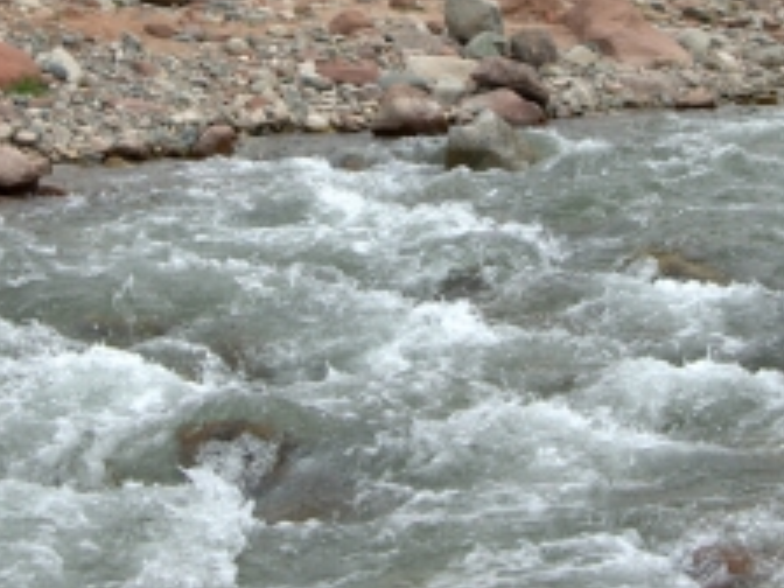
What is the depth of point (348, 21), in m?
15.336
